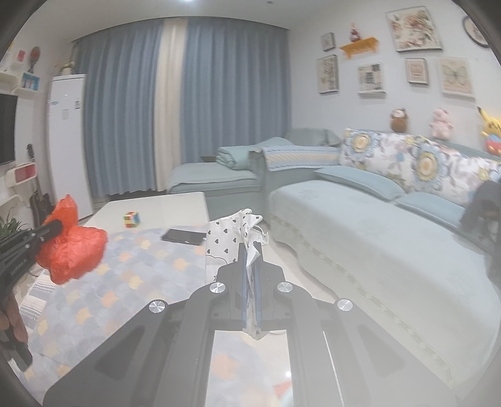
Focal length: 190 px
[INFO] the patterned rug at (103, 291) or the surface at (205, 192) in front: The patterned rug at (103, 291)
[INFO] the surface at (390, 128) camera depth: 1.08 meters
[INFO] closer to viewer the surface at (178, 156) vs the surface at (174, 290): The surface at (174, 290)
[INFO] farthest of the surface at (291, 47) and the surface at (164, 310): The surface at (291, 47)
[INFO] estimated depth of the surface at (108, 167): 1.87 meters
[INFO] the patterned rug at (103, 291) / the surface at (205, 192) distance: 1.03 meters
